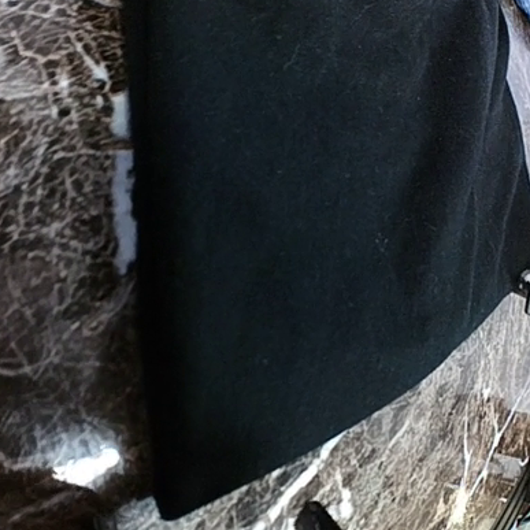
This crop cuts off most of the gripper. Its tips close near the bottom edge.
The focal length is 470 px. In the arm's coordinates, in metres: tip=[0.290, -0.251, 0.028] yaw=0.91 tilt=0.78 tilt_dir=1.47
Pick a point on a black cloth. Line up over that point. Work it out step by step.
Black cloth: pixel (336, 207)
Where the gripper would land: (175, 505)
Error right in the image ≈ 0.053 m
Error up in the image ≈ 0.072 m
Image right, in the arm's axes = (cos(yaw), sin(yaw)) = (cos(0.91), sin(0.91)) = (0.614, 0.790)
Image up, in the arm's axes = (-sin(yaw), cos(yaw)) = (-0.790, 0.614)
Move = error right × image right + error up × image up = 0.053 × (0.614, 0.790) + 0.072 × (-0.790, 0.614) = (-0.024, 0.086) m
Target = tip + move = (0.290, -0.251) + (-0.024, 0.086) = (0.266, -0.165) m
Length of the move = √((-0.024)² + 0.086²) = 0.089 m
Lined up to begin with (within 0.02 m)? 0.089 ≥ 0.02, so no
